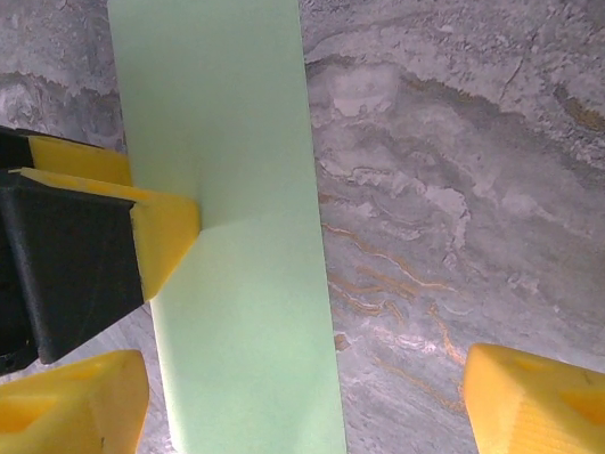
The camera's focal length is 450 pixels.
Prompt: How far in front of the tool tip does the green sheet at column 206, row 42 sit along the tool axis, ignoring sideways offset? [cm] Reply in plain English.
Response: 12.6 centimetres more.

Prompt: How far do I need to slide sideways to line up with the green sheet at column 206, row 42? [cm] Reply in plain English.
Response: Probably 4.0 centimetres left.

Prompt: My camera shows the green sheet at column 206, row 42; should I move up or down in this frame to point straight at it? Reply in plain English.
Response: Go up.

